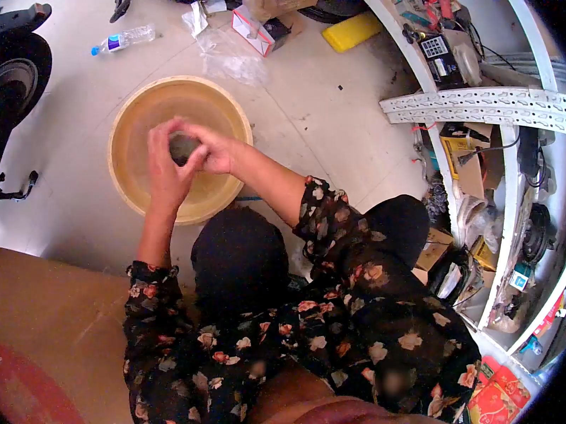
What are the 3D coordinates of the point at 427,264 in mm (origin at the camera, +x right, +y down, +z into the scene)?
(637, 232, 781)

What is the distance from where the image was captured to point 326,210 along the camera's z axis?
313mm

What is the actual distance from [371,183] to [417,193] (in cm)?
31.1

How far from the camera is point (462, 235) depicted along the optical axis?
794 millimetres

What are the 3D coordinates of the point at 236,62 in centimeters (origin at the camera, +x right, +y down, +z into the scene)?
(-12.9, -44.3, 52.4)

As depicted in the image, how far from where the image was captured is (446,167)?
0.638 meters

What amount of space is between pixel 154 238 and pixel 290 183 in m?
0.231

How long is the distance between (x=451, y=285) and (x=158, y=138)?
46.11 inches

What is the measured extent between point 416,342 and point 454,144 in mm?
694

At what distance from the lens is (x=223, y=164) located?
35.1 cm

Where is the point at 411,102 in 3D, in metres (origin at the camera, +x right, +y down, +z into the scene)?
(0.451, -0.363, 0.582)

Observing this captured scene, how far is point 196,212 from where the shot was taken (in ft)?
1.729

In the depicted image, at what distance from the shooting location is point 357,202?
2.689 feet

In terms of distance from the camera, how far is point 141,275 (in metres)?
0.293

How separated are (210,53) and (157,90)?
0.754ft

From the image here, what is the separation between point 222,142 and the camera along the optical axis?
1.082ft

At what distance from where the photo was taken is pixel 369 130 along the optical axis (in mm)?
746
